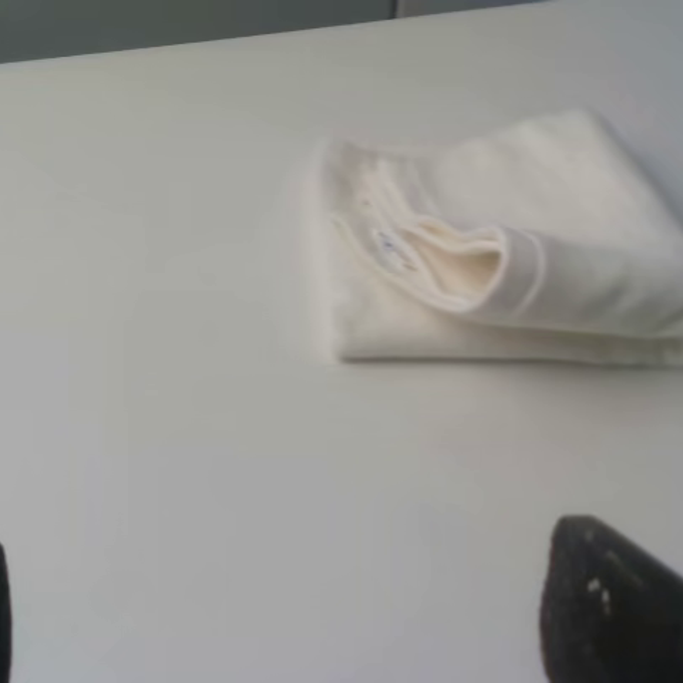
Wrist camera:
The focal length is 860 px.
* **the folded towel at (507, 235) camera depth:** 41.1 cm
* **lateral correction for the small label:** right
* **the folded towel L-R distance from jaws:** right by 12.3 cm
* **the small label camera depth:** 49.2 cm
